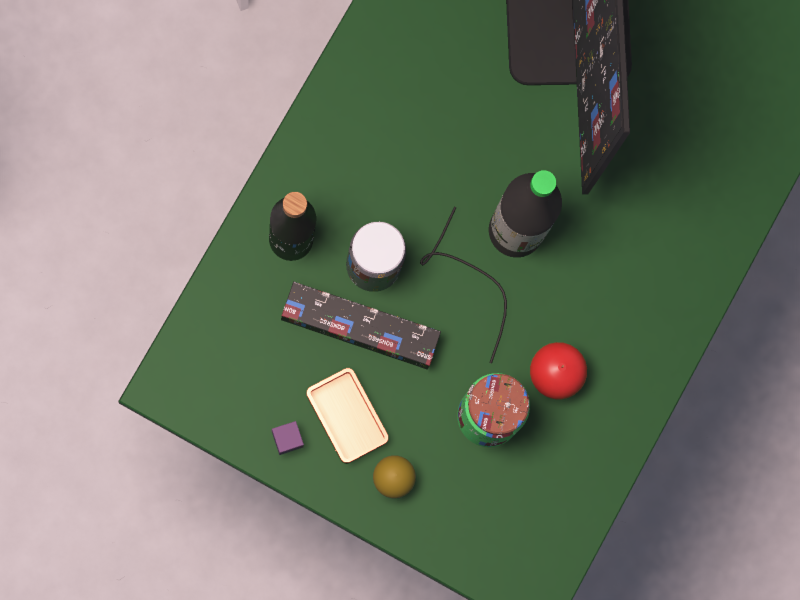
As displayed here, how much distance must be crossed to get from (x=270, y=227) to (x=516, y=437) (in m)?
0.438

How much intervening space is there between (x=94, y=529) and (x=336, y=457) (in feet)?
2.495

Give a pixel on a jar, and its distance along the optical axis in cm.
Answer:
(493,410), 302.2 cm

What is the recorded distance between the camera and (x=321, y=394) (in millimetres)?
3146

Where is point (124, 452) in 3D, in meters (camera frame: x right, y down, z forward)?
(-0.444, 0.246, 3.785)

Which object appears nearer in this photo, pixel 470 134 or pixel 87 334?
pixel 470 134

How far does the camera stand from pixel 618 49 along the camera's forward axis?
110.99 inches

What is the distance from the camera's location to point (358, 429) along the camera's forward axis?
3141mm

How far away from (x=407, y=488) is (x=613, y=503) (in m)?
0.284

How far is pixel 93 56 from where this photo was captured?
389.2 centimetres

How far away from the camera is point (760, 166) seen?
324.3cm

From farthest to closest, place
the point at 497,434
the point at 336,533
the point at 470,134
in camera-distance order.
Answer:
the point at 336,533 → the point at 470,134 → the point at 497,434

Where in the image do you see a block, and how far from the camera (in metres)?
(287, 438), 3.103 metres

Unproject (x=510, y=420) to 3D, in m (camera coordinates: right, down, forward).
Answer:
(0.142, 0.155, 3.021)

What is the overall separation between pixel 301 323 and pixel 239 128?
82.8 cm

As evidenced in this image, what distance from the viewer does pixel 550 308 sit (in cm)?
319.0

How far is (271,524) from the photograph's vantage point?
3.781 meters

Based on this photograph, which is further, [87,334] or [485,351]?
[87,334]

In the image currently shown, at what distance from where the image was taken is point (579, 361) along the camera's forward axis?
311.7 centimetres
